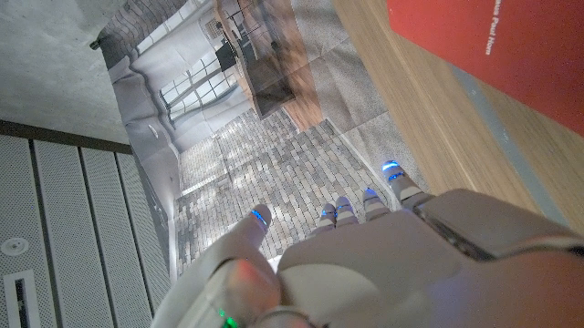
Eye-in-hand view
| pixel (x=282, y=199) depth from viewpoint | 59 centimetres |
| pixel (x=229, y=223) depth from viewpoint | 64 centimetres |
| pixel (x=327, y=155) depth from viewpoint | 55 centimetres |
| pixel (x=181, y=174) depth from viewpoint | 70 centimetres |
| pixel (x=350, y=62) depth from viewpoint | 54 centimetres |
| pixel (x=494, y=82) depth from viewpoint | 14 centimetres |
